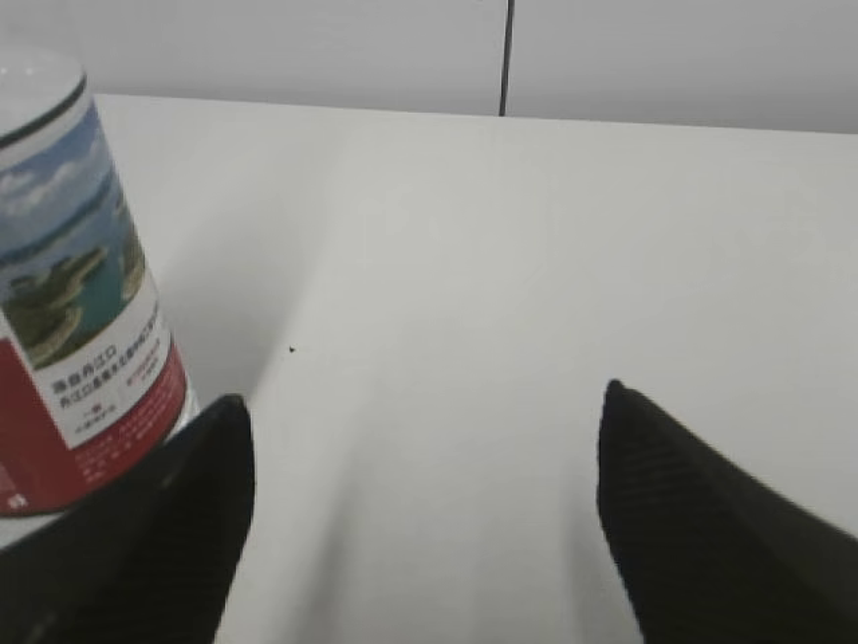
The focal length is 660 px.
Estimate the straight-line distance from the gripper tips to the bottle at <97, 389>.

7.6 cm

